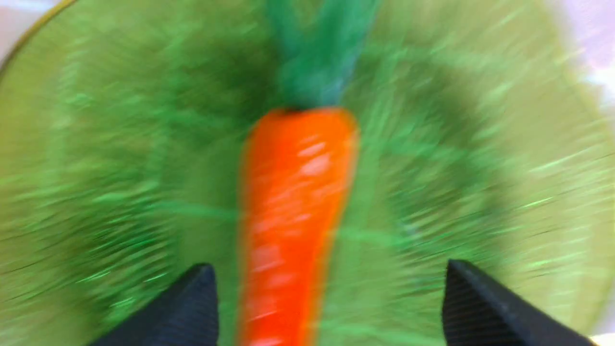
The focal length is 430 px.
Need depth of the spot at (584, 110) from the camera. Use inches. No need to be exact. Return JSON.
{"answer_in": 7}

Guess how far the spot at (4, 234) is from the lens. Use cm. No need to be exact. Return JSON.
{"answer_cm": 17}

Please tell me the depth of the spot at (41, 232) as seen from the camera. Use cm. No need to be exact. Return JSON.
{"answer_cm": 18}

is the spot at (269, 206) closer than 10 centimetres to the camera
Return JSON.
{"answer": false}

